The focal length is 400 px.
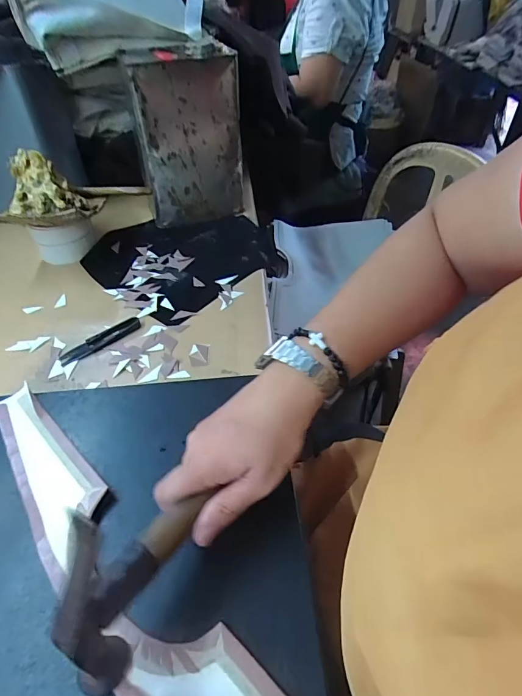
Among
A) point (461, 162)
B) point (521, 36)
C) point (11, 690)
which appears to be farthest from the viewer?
point (521, 36)

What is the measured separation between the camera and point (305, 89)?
105.0cm

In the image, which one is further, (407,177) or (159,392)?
(407,177)

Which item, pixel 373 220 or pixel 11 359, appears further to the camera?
pixel 373 220

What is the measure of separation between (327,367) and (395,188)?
2.635ft

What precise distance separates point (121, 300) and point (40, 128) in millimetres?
285

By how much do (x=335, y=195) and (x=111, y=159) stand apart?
0.767 meters

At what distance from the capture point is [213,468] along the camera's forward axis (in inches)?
10.68

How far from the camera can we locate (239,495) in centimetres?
27.4

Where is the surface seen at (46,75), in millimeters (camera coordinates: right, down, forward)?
(-304, -386, 569)

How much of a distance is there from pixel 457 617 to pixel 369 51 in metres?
1.249

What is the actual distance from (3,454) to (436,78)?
8.824ft

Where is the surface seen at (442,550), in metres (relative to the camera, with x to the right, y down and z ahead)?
(0.061, 0.068, 0.135)

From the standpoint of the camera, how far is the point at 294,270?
92.6cm

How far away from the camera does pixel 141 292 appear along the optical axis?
0.545 meters

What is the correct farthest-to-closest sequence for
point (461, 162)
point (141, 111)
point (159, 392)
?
point (461, 162) → point (141, 111) → point (159, 392)

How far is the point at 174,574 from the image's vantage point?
28.8 cm

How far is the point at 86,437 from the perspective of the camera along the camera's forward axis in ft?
1.193

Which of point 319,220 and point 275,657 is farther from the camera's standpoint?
point 319,220

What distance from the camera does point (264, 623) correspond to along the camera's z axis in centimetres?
26.5

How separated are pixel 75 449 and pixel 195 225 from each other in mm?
430

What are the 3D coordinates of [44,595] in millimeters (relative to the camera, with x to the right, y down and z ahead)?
(-150, 172, 278)

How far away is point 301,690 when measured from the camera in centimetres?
23.9
